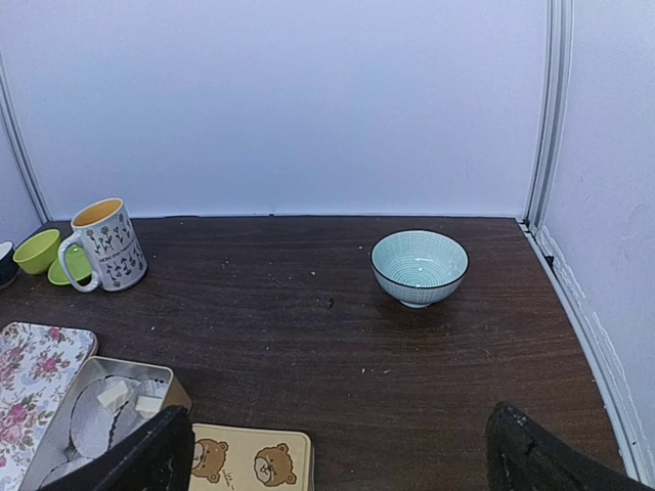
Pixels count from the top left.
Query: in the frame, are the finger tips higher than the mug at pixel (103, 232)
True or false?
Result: False
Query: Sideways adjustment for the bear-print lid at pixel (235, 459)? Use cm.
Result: Left by 8.1 centimetres
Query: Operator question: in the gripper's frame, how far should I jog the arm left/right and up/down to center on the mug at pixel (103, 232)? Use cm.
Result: Left by 31.4 centimetres, down by 6.1 centimetres
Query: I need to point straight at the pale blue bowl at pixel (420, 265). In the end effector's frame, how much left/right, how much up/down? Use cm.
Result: Right by 10.6 centimetres, down by 10.6 centimetres
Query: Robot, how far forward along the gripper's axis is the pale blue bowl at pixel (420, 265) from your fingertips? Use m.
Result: 0.311 metres
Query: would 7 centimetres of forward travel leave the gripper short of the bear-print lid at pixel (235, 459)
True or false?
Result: True
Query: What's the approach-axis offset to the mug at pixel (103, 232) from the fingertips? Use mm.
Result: 312 millimetres
